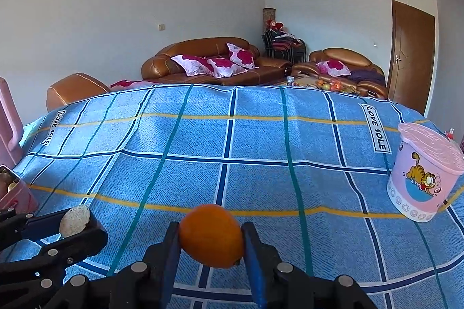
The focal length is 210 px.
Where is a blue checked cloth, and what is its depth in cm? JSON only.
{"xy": [142, 156], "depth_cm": 26.3}
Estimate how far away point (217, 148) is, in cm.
26.5
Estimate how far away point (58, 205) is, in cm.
21.1
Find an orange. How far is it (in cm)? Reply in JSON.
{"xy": [210, 233], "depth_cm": 10.4}
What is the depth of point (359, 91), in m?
2.009
